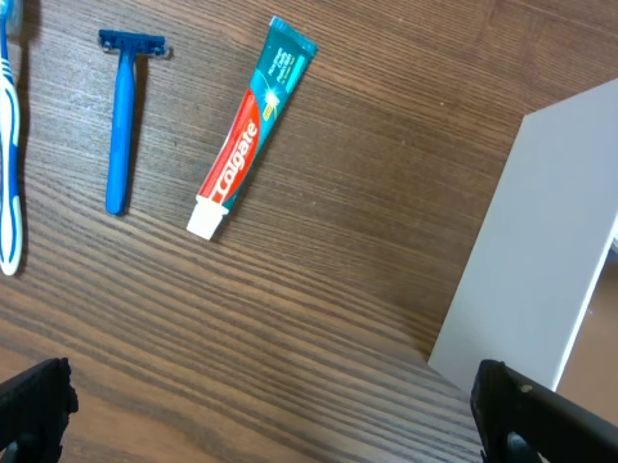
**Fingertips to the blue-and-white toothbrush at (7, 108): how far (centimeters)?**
24.7 cm.

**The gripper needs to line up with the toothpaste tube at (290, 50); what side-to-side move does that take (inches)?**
0.4 in to the right.

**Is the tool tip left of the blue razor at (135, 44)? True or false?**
False.

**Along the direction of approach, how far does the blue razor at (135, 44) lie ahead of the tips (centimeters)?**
20.9 cm.

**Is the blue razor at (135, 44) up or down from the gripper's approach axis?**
Up.

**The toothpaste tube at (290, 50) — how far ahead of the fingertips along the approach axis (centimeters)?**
21.5 cm.

